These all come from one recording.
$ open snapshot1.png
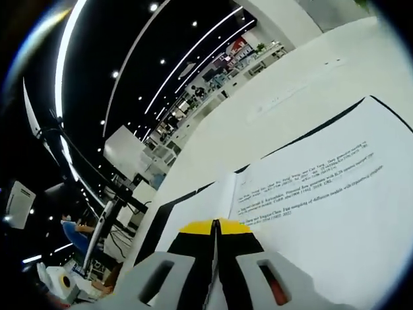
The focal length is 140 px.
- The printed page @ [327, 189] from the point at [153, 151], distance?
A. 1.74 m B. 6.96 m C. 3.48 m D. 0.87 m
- C. 3.48 m
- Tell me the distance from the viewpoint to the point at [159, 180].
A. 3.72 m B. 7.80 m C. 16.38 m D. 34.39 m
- A. 3.72 m
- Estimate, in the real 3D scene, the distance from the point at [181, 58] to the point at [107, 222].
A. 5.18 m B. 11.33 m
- A. 5.18 m
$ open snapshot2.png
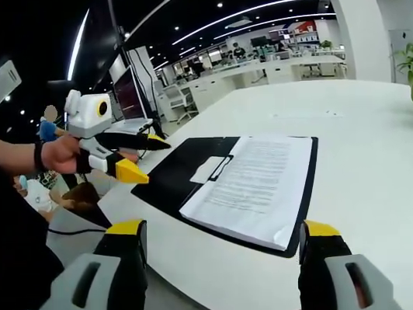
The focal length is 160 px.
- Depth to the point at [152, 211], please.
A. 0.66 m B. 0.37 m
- B. 0.37 m
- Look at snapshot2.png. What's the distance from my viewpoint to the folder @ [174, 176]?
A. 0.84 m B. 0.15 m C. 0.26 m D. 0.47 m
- D. 0.47 m
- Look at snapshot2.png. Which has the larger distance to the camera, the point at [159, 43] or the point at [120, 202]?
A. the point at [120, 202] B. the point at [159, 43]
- B. the point at [159, 43]
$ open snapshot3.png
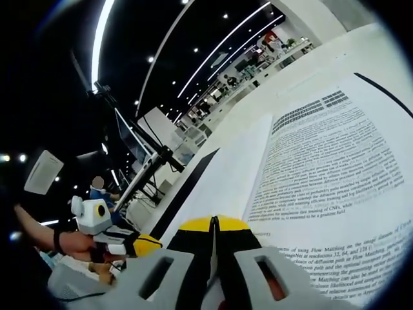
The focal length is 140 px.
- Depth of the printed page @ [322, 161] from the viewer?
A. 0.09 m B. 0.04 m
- A. 0.09 m
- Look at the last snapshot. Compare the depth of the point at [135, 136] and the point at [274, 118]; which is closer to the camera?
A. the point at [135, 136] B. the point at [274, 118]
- B. the point at [274, 118]
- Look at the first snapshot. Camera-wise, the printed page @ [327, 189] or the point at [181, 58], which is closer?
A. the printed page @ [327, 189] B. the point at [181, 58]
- A. the printed page @ [327, 189]
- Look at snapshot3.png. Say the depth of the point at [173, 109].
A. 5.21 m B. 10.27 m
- A. 5.21 m
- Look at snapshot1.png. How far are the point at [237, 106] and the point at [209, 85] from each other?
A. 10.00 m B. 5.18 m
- B. 5.18 m
